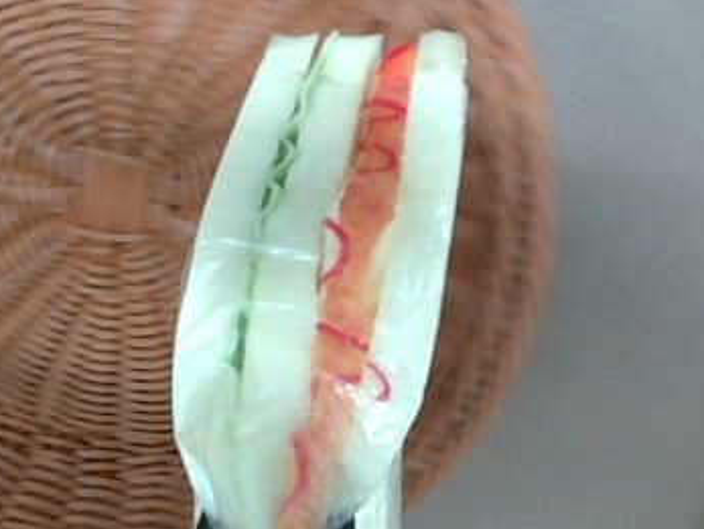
How far is the spot at x=157, y=333 from me, looking through this camera?
=> Its depth is about 30.8 centimeters.
Please report the distance between the lens and the spot at x=138, y=17.
=> Close to 27.0 centimeters.
Say the depth of the sandwich @ x=327, y=298.
=> That's 13.7 centimeters.
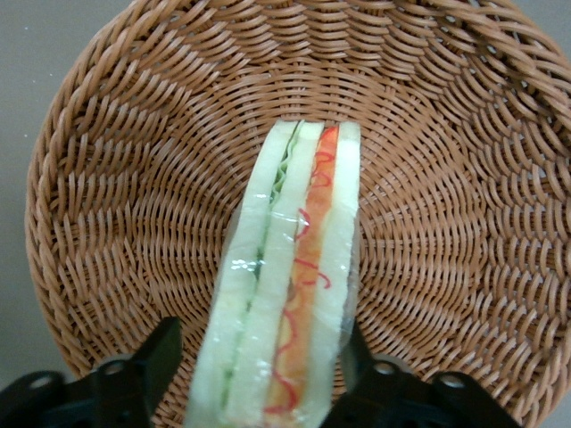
How far is the sandwich @ x=285, y=285 from me, looking through this camera?
=> Its depth is about 12.8 centimeters.
Please report the distance between the lens and the basket @ x=116, y=178.
=> Close to 20.5 centimeters.
Say the depth of the spot at x=493, y=320.
=> That's 19.9 centimeters.
